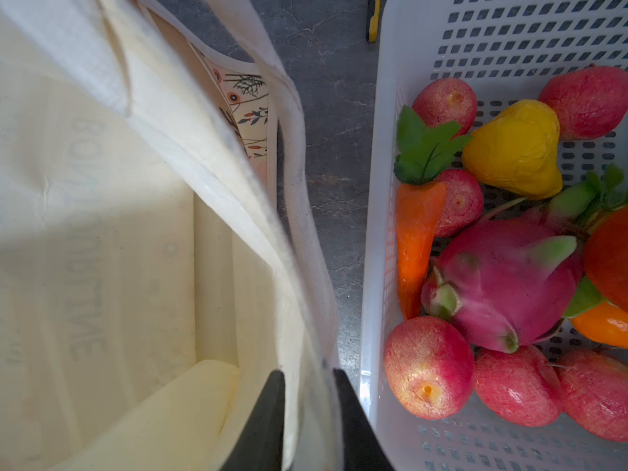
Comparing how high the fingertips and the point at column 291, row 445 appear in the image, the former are higher.
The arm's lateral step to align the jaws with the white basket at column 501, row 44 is 16.5 cm right.
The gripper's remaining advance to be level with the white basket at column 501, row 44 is 20.2 cm.
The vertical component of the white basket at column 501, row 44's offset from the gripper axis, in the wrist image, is 11.7 cm up.
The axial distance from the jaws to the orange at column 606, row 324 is 8.6 cm.
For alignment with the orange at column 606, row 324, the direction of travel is right.
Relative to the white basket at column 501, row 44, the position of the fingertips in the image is lower.
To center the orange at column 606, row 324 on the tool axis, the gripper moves 22.5 cm right and 6.1 cm down.
